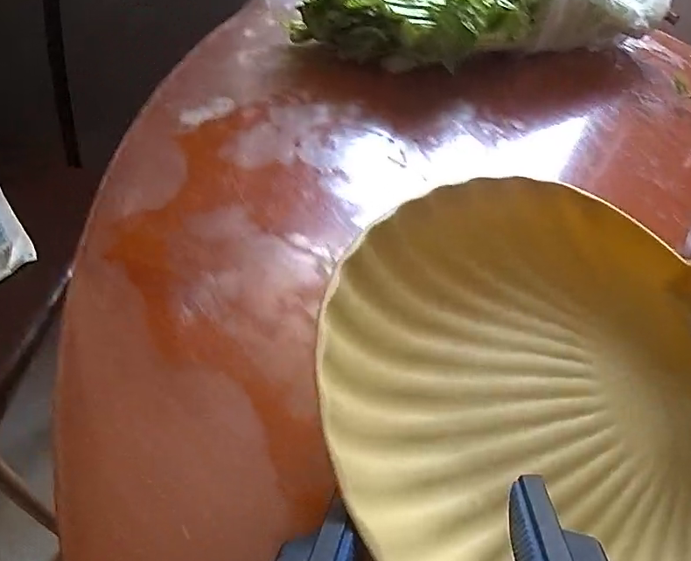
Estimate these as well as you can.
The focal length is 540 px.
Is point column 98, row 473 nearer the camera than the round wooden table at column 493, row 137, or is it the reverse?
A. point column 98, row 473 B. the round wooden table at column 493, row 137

A.

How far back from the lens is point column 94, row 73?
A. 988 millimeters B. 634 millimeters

A.

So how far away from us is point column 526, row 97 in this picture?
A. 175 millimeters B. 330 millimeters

B.

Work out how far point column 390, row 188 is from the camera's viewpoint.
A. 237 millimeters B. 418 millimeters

A.

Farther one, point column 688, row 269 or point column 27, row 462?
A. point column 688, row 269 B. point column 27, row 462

B.

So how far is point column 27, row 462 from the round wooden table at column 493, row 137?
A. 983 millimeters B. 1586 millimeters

A.

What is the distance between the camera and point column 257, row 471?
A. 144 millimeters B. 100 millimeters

A.

